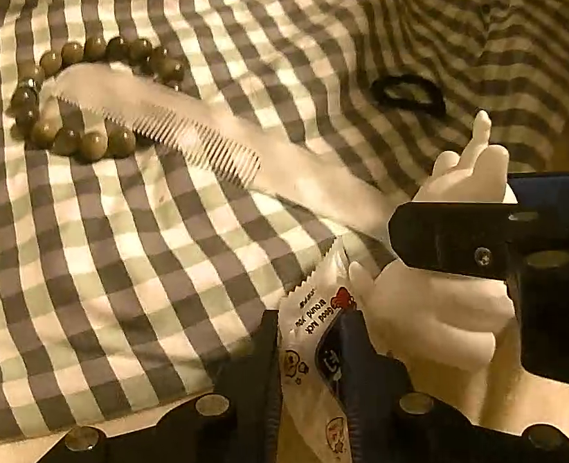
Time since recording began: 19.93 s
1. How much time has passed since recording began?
19.93 s have passed since recording began.
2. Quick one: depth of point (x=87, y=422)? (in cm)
11.0 centimetres.
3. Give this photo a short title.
Gripper and Small Items on Checkered Cloth.
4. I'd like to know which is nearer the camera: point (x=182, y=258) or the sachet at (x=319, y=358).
The sachet at (x=319, y=358).
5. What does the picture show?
A black gripper is at a small printed packet beside a white figure, with a pale comb, a beaded bracelet and a dark loop on checkered cloth.
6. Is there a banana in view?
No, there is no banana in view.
